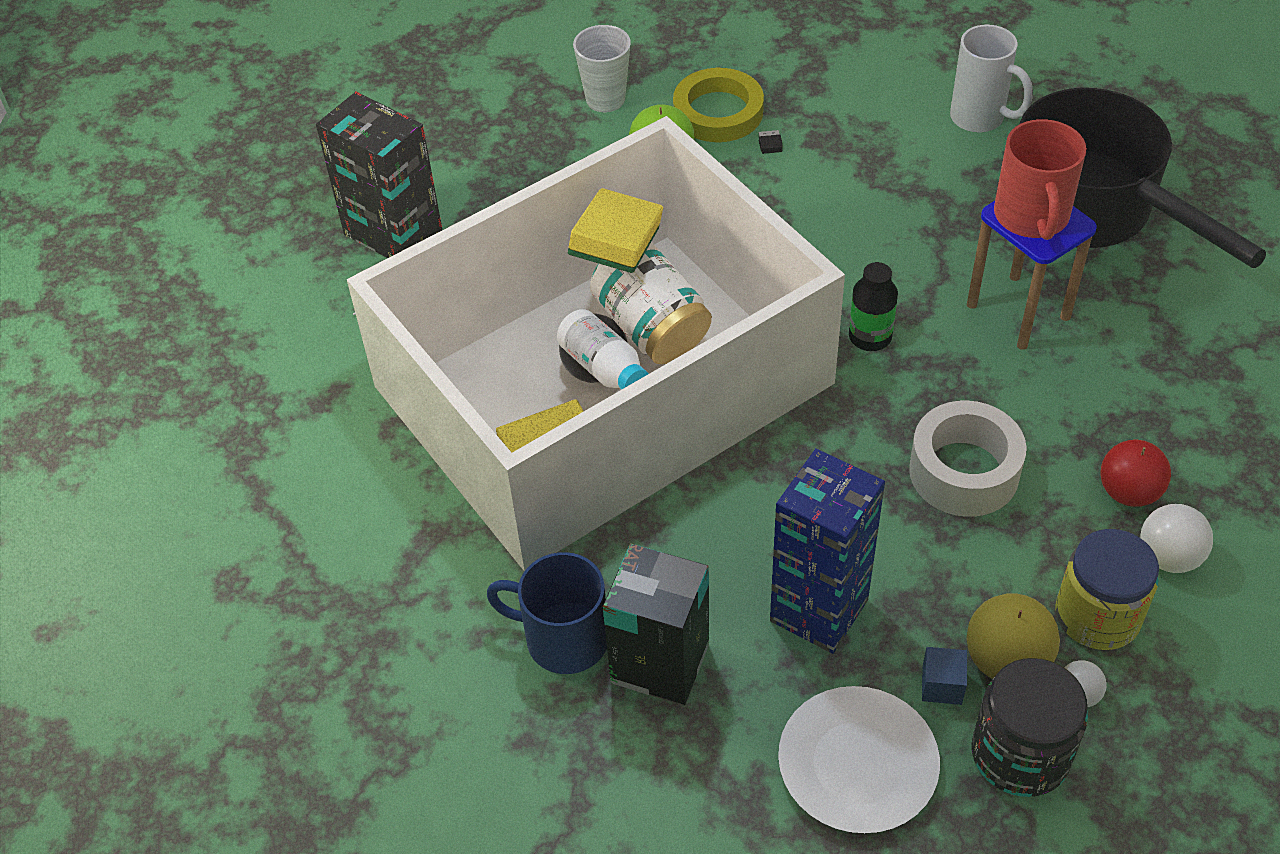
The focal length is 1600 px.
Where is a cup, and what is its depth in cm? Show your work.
Location: (603, 65)
Endpoints: (602, 25), (602, 111)
Apparent span = 111 - 25 = 86 px
Physical span: about 10.5 cm
Distance = focal length * physical span / apparent span = 1600 * 10.5 / 86 = 195.3 cm
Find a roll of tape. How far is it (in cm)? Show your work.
Location: (721, 84)
Endpoints: (673, 105), (762, 105)
Apparent span = 762 - 673 = 89 px
Physical span: about 11.0 cm
Distance = focal length * physical span / apparent span = 1600 * 11.0 / 89 = 197.8 cm
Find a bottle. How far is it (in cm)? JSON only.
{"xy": [599, 350], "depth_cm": 159.1}
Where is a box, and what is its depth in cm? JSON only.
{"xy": [824, 549], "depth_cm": 139.3}
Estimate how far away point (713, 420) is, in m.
1.617
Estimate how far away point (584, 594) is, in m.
1.538
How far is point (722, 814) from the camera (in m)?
1.420
